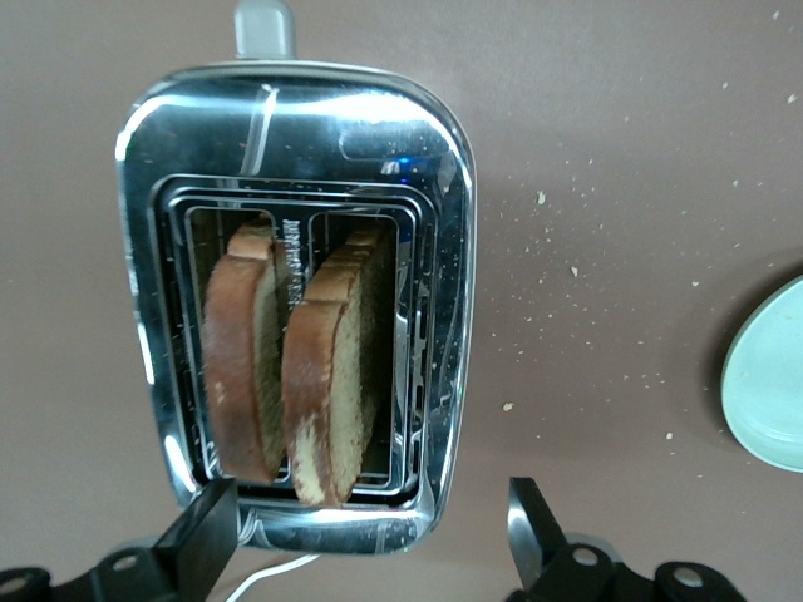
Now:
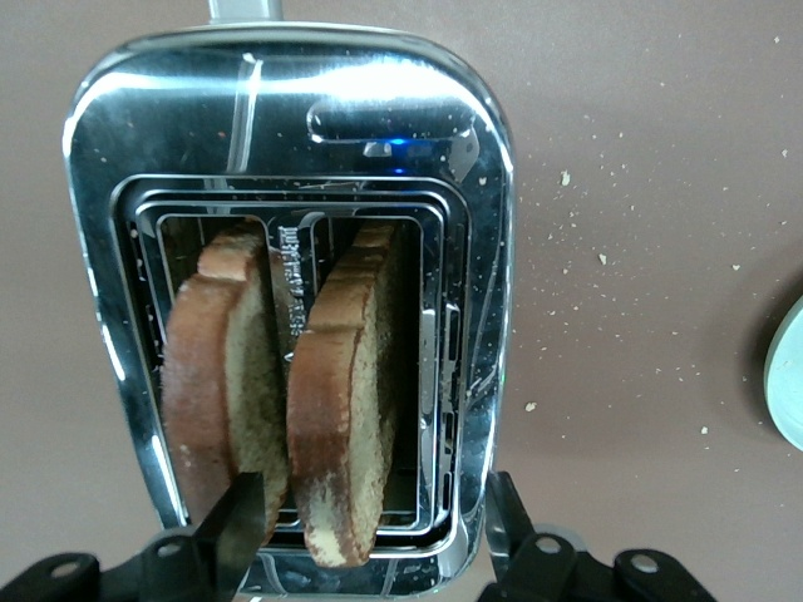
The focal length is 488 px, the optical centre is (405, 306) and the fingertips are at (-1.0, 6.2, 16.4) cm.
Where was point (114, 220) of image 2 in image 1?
[152, 209]
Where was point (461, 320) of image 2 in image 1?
[429, 304]
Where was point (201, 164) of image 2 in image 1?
[225, 167]
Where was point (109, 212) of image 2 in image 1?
[149, 203]
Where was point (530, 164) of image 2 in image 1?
[509, 184]
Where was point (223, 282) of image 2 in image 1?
[251, 259]
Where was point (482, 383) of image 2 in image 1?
[445, 357]
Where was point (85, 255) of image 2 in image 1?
[127, 238]
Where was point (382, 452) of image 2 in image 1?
[363, 421]
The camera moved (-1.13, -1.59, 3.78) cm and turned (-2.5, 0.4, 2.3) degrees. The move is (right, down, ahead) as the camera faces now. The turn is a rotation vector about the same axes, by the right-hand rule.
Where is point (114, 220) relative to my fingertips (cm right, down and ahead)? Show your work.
In image 1: (152, 209)
Lens distortion: small
Without the rotation = (152, 209) rotated by (2.5, -0.4, -2.3) degrees = (141, 197)
Shift in x = 141 - 114 = 27 px
Pixels from centre = 141 - 405 = -264 px
Depth = (focal length * move right - pixels from centre * move ahead) / shift = (488 * (-1.13) - (-264) * 3.78) / 27 = (-551.44 - (-997.92)) / 27 = 446.48 / 27 = 16.5 cm
Right of the camera = (x - centre x) * depth / focal length = (114 - 405) * 16.5 / 488 = -9.8 cm
Down from the camera = (y - centre y) * depth / focal length = (220 - 306) * 16.5 / 488 = -2.9 cm
From the fingertips = (right, down, depth) - fingertips = (-9.8, -2.9, 16.5) - (-1.0, 6.2, 16.4) = (-8.8, -9.1, 0.1) cm
Between the fingers? no
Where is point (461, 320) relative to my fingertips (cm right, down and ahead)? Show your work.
In image 1: (429, 304)
Lens distortion: small
Without the rotation = (429, 304) rotated by (2.5, -0.4, -2.3) degrees = (425, 282)
Shift in y = 282 - 320 = -38 px
Pixels from centre = 282 - 306 = -24 px
Depth = (focal length * move down - pixels from centre * move ahead) / shift = (488 * (-1.59) - (-24) * 3.78) / (-38) = (-775.92 - (-90.72)) / (-38) = -685.2 / (-38) = 18.0 cm
Right of the camera = (x - centre x) * depth / focal length = (461 - 405) * 18.0 / 488 = 2.1 cm
Down from the camera = (y - centre y) * depth / focal length = (320 - 306) * 18.0 / 488 = 0.5 cm
From the fingertips = (right, down, depth) - fingertips = (2.1, 0.5, 18.0) - (-1.0, 6.2, 16.4) = (3.1, -5.7, 1.6) cm
Between the fingers? no
